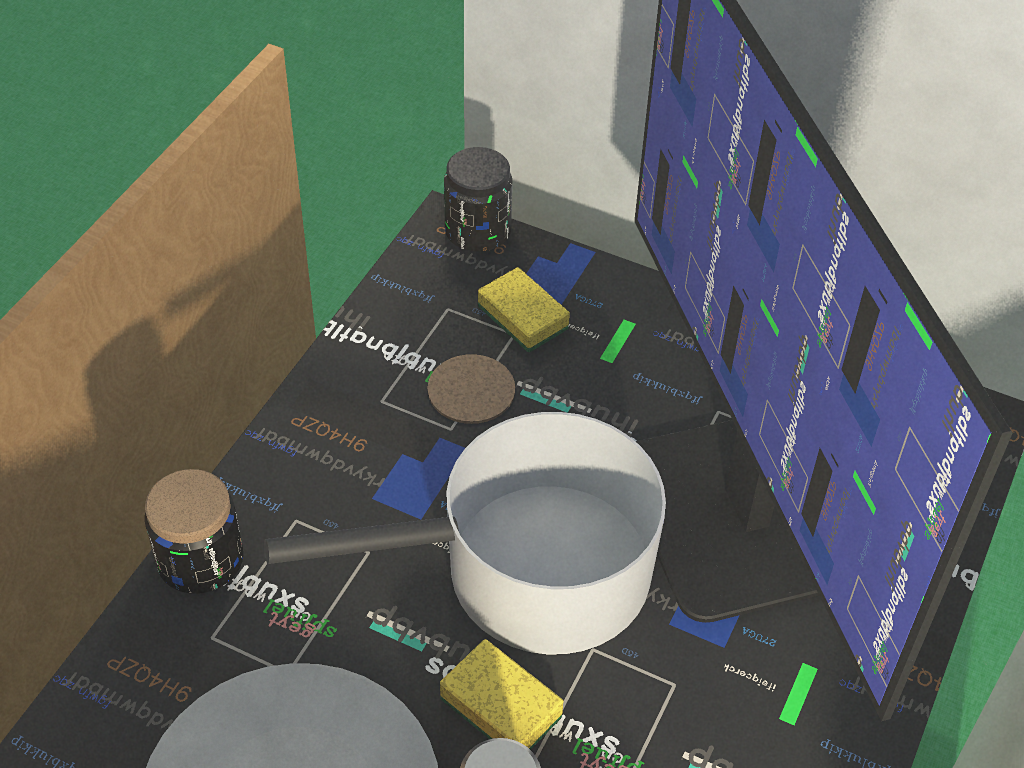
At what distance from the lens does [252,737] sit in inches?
54.16

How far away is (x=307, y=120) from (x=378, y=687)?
206.5 centimetres

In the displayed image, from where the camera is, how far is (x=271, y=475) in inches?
61.74

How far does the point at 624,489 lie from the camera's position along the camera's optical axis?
1.513 metres

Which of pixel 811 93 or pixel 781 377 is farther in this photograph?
pixel 811 93

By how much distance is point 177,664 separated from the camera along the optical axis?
1426 mm

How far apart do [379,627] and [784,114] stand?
0.607m

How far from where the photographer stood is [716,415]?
1.631 metres

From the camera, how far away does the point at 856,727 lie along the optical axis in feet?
4.590

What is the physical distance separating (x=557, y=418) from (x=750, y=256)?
10.37 inches

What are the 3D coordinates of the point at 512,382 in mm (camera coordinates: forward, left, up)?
(1649, -1, 2)

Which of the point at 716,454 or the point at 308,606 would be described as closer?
the point at 308,606

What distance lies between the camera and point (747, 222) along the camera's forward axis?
1321 millimetres

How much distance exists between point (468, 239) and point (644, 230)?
0.242 m

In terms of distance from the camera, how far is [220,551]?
143.7 cm

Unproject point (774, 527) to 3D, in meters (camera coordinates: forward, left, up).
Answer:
(1.527, -0.258, -0.141)

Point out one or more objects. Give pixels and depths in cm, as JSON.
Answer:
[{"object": "coaster", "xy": [471, 389], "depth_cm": 164.2}, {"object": "pot", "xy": [535, 531], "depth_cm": 152.6}]

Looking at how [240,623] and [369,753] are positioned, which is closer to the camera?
[369,753]
